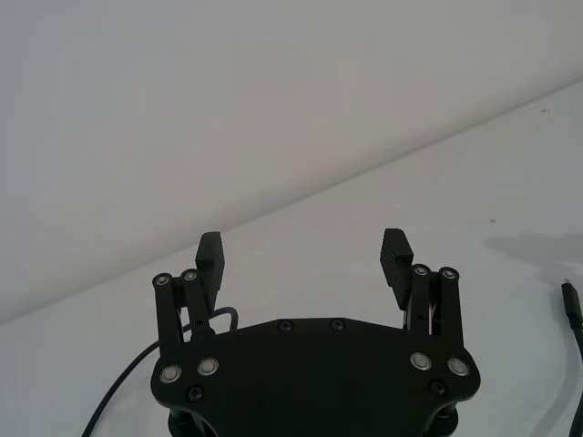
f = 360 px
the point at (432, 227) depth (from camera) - 44.2 centimetres
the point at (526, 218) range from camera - 42.4 centimetres
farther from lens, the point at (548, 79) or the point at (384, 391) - the point at (548, 79)
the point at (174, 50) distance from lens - 36.7 centimetres
